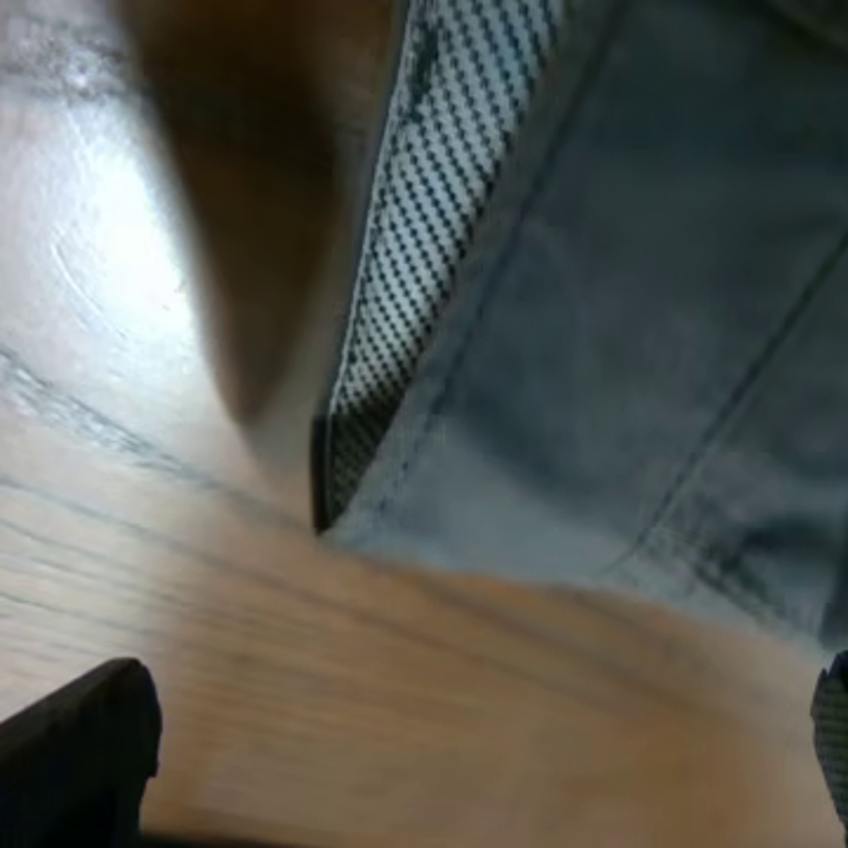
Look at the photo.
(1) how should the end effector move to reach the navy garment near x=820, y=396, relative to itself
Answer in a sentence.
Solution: Your fingertips get to the navy garment if you move the hand 1.8 inches to the right, 1.2 inches up and 0.9 inches forward.
